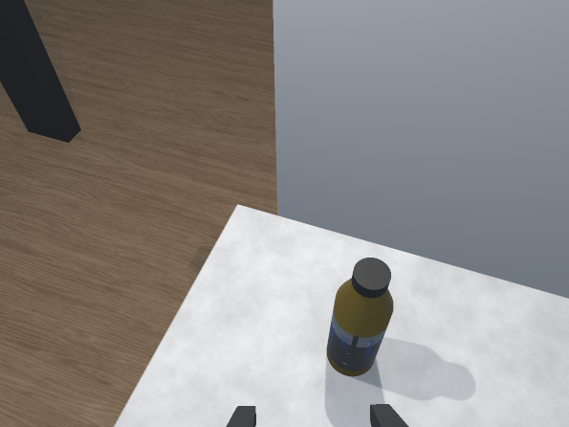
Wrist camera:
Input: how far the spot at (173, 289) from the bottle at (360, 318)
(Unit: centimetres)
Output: Approximately 111.3 cm.
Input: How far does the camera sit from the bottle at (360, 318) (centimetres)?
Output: Approximately 38.7 cm.
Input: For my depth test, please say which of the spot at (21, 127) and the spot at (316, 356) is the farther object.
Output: The spot at (21, 127).
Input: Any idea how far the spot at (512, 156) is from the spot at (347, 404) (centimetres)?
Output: Approximately 39.1 cm.
